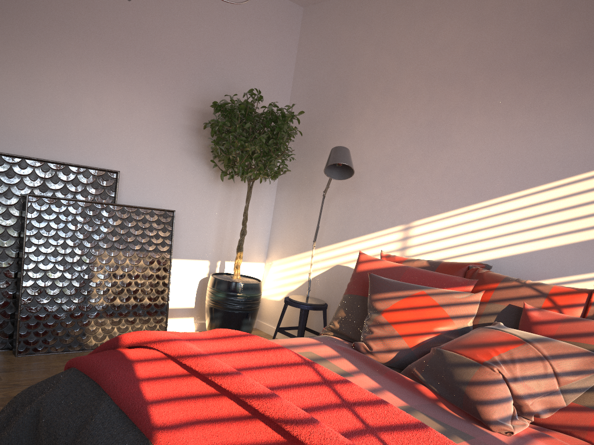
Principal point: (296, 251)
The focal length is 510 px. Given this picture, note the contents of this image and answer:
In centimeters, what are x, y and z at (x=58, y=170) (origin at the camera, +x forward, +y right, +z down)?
(337, -157, -53)

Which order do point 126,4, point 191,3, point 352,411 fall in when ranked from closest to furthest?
point 352,411 < point 126,4 < point 191,3

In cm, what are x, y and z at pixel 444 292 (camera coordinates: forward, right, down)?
(270, 78, 22)

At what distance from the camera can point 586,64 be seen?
9.06ft

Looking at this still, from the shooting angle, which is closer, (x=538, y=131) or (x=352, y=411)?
(x=352, y=411)

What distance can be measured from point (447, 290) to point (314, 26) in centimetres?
279

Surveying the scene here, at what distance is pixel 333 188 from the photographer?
4.13 meters

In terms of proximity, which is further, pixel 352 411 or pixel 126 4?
pixel 126 4

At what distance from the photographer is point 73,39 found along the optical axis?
3374mm

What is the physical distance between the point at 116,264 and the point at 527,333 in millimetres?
2671

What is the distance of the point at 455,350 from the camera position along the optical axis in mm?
2153

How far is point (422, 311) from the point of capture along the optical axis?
2.58 meters

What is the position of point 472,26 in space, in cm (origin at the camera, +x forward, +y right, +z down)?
(328, 112, -143)

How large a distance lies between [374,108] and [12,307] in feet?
9.37

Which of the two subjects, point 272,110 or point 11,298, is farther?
point 272,110

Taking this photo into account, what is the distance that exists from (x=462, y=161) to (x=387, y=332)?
1368mm

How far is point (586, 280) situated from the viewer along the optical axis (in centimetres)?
271

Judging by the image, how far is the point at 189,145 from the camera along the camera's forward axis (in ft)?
13.3

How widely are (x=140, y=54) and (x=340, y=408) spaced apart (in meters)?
3.06

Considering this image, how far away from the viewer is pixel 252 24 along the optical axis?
4222 millimetres

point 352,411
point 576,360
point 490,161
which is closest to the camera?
point 352,411

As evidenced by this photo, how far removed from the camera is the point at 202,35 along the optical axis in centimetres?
395

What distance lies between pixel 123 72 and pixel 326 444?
10.4 feet
